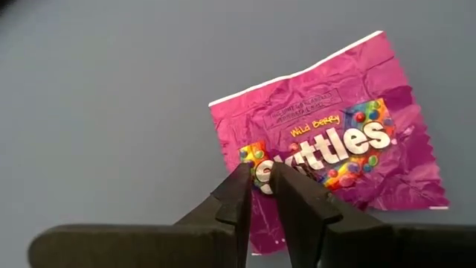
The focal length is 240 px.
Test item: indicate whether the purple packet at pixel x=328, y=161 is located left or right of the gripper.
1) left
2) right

2) right

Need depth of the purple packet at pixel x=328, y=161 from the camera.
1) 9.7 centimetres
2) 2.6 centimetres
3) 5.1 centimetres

1) 9.7 centimetres

